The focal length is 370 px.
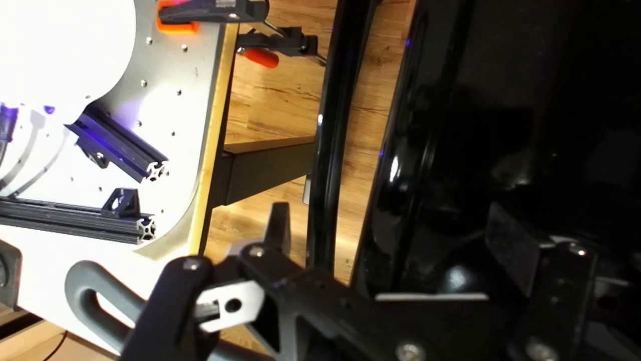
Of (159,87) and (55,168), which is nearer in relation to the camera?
(159,87)

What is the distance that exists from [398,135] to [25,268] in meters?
0.508

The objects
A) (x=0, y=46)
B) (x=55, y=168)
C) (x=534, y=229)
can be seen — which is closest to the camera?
(x=534, y=229)

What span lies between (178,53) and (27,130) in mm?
218

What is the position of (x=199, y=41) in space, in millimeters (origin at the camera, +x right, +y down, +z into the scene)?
(-113, -128, 336)

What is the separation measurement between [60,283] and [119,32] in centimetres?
31.5

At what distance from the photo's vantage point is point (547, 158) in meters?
0.182

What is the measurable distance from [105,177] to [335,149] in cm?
25.9

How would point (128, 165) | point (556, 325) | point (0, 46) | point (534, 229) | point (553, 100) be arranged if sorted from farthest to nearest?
1. point (128, 165)
2. point (0, 46)
3. point (553, 100)
4. point (534, 229)
5. point (556, 325)

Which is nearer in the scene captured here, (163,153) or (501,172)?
(501,172)

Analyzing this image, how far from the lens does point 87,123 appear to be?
35.6 cm

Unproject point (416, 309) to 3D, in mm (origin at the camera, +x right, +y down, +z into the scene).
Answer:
(24, 32, 93)

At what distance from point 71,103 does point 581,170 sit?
0.404 m

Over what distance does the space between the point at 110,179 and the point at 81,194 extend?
0.047 metres

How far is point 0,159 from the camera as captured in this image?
0.428 m

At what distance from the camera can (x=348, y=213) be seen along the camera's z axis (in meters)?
1.150

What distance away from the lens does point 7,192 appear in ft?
1.435

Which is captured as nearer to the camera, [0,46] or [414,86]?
[414,86]

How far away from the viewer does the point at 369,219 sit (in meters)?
0.210

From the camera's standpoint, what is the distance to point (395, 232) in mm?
206

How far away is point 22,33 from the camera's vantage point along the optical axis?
0.256m

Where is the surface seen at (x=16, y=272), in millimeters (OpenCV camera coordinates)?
(-383, 114, 460)

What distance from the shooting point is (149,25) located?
0.348 meters
